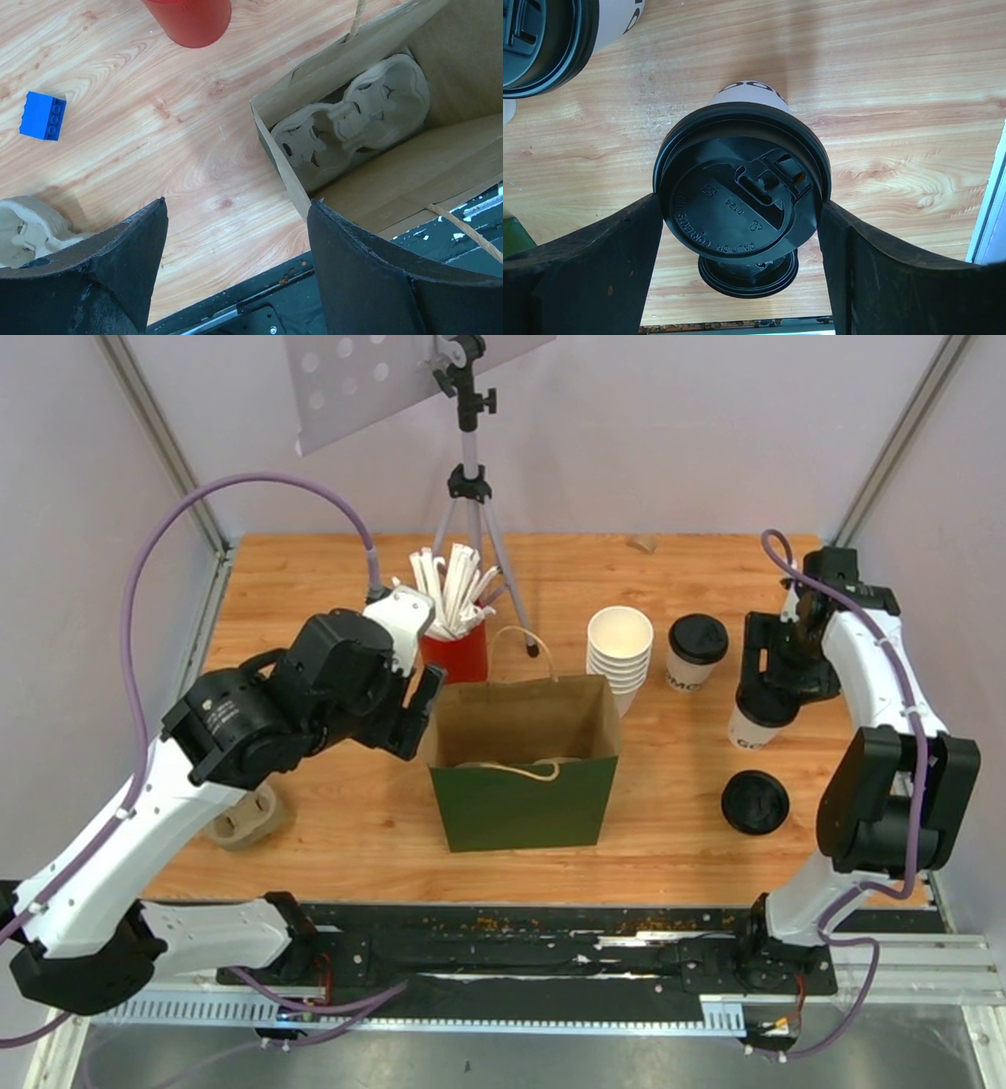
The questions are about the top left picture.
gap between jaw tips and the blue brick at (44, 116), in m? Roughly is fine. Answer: 0.41 metres.
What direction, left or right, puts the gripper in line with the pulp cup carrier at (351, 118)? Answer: Right.
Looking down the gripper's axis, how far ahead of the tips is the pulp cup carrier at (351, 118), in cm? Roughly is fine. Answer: 21 centimetres.
